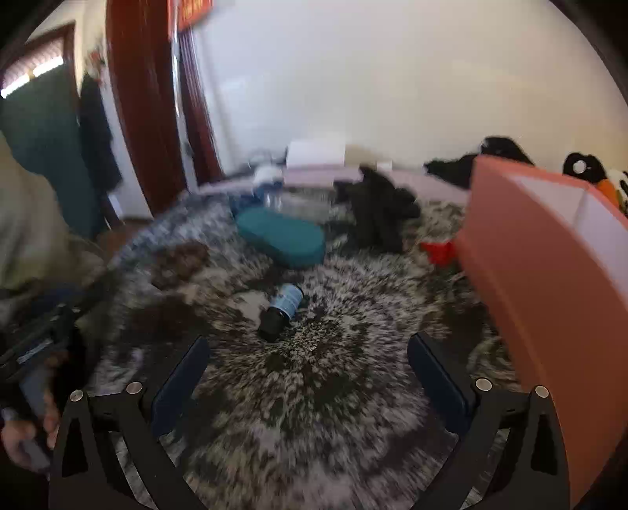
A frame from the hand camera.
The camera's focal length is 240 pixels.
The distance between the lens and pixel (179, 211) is 50.6 cm.
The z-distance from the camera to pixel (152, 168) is 126.8 cm.
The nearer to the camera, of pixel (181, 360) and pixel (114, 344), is pixel (181, 360).
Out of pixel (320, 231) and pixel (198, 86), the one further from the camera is pixel (198, 86).
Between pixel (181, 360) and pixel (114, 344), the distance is 26.0 cm.
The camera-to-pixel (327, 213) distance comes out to 36.2 cm.
